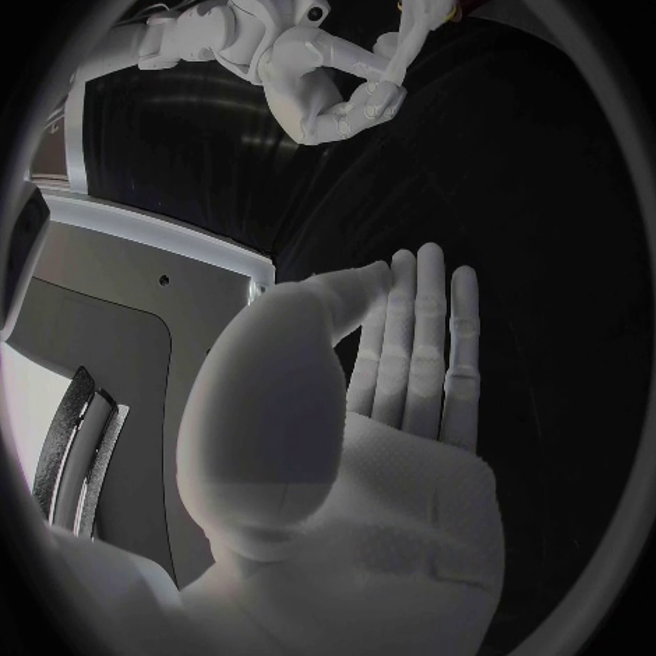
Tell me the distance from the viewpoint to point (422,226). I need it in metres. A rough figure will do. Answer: about 0.54 metres
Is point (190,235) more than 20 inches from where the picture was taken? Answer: yes
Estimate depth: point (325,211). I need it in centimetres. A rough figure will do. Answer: about 102 centimetres
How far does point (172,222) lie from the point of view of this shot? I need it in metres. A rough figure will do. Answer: about 1.11 metres
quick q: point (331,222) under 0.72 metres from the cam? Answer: no
